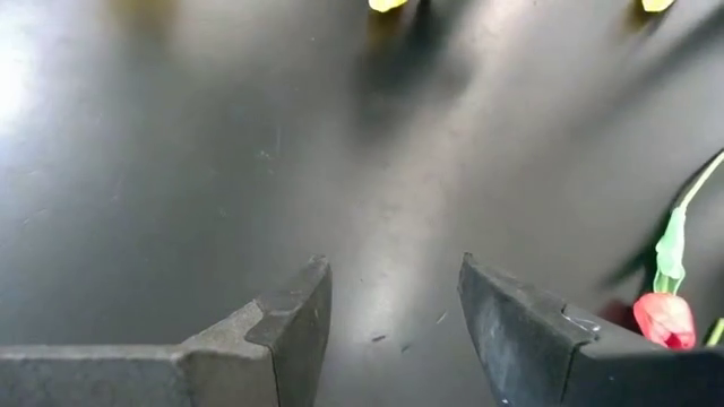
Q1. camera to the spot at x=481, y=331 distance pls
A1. roughly 91 mm

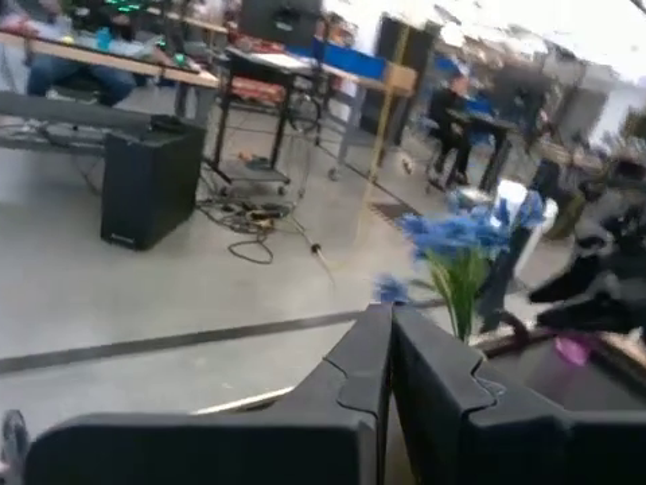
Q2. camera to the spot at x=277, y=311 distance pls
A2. roughly 2140 mm

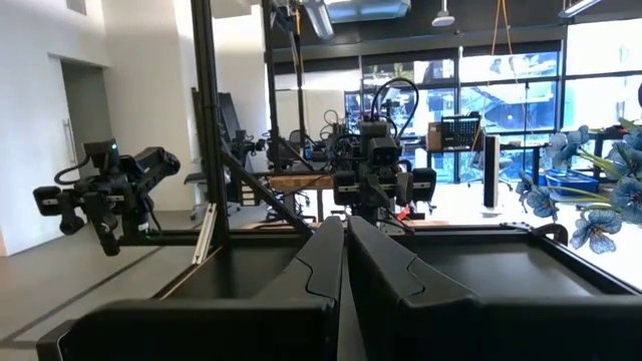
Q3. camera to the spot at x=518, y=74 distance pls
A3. roughly 3883 mm

